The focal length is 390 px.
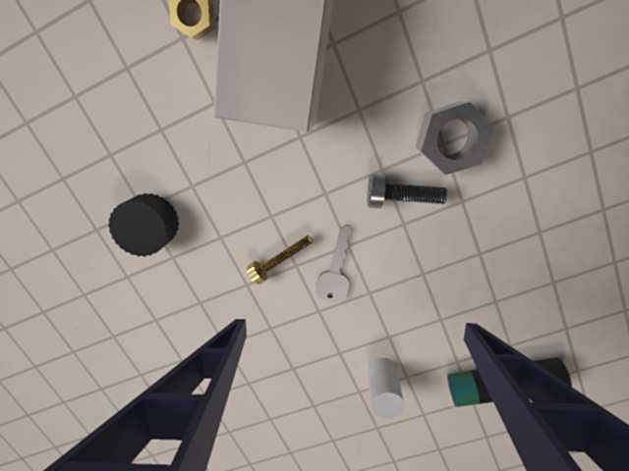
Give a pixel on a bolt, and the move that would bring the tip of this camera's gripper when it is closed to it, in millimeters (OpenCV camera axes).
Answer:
(402, 192), offset (33, -58, 69)

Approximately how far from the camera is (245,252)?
0.793 ft

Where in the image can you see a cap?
(143, 224)

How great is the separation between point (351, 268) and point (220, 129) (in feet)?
0.371

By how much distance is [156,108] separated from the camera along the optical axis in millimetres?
215

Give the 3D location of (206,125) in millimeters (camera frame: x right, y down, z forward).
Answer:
(-60, -62, 216)

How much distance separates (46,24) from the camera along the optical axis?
204 millimetres

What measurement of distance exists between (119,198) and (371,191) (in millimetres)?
152

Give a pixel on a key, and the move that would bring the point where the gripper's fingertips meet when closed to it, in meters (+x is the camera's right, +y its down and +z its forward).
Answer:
[334, 276], offset (-0.002, -0.009, 0.099)

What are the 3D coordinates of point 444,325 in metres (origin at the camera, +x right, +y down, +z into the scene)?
(0.085, 0.058, 0.251)

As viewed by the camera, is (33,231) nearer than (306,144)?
No

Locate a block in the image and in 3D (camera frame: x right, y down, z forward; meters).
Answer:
(271,61), at (-0.017, -0.070, 0.154)

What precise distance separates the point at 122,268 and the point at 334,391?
6.58 inches

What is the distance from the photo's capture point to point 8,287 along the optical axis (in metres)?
0.261

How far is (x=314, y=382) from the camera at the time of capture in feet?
0.895

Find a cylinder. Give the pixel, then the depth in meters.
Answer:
(385, 388), 0.235 meters

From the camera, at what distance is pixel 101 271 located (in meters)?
0.253

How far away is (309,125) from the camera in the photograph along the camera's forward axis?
162 mm

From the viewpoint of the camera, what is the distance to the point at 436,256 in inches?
9.25

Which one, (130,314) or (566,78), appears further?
(130,314)

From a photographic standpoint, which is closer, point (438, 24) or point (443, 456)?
point (438, 24)

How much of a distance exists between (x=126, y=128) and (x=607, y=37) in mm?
256

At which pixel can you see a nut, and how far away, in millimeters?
[472,144], 201 millimeters
